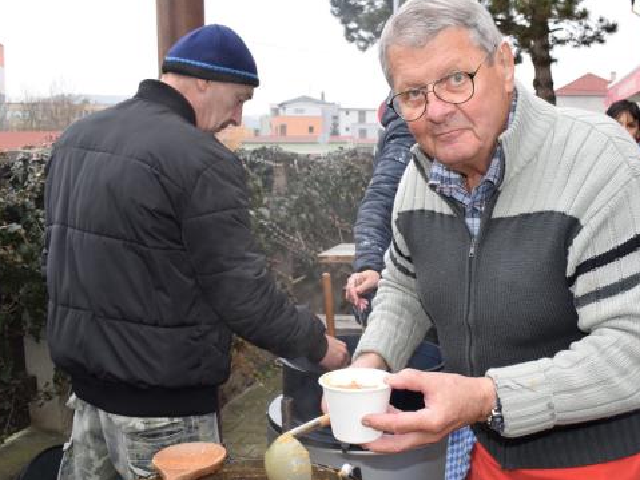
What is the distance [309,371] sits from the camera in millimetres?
2557

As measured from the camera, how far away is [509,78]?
1.62 meters

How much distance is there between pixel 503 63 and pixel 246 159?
16.4ft

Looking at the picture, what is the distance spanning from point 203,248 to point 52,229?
0.56 metres

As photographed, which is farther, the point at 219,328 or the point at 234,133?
the point at 234,133

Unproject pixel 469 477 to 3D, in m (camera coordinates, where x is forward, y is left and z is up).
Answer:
(1.94, -0.41, -0.65)

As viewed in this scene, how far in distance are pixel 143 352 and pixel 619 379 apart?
1.48 meters

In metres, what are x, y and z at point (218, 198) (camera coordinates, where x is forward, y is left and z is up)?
(2.29, 0.31, 0.13)

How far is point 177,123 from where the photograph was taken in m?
2.36

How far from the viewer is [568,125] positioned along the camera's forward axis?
1.58 m

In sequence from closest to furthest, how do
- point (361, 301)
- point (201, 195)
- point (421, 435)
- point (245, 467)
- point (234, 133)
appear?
1. point (421, 435)
2. point (245, 467)
3. point (201, 195)
4. point (361, 301)
5. point (234, 133)

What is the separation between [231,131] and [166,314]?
2.88m

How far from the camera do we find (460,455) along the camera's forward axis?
1.96 meters

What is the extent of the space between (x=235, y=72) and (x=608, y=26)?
1892 cm

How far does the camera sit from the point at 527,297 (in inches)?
60.9

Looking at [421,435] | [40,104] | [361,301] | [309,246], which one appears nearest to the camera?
[421,435]

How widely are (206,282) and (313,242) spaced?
5.13m

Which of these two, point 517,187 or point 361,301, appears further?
point 361,301

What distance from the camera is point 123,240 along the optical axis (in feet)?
7.52

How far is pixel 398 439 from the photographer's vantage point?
4.93ft

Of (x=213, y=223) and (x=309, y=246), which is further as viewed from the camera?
(x=309, y=246)

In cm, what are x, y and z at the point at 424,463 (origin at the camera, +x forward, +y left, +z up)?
(255, -37, -80)

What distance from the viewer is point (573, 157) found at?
59.6 inches
